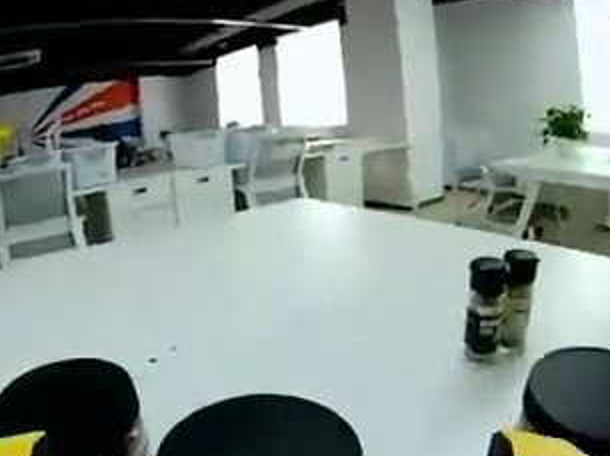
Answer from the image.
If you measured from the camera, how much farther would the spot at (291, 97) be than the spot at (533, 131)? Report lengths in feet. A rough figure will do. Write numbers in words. Five feet.
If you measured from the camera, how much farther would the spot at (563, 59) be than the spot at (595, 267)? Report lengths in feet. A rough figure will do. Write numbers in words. Ten feet.
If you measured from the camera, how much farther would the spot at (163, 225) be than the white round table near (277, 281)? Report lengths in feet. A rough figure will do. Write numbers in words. Six feet.
